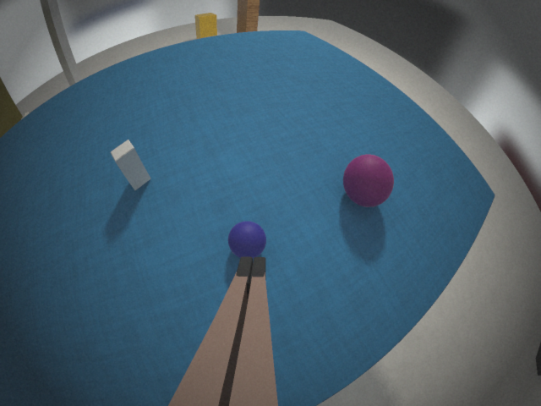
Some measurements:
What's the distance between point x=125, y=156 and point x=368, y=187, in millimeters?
239
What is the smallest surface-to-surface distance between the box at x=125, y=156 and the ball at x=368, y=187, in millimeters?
215
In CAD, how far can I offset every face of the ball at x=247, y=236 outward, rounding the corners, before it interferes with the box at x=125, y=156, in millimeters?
122
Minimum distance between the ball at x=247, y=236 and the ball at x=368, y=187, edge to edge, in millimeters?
96
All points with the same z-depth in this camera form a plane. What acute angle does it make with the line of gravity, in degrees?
59
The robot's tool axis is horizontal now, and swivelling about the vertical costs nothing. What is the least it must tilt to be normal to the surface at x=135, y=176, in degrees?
0
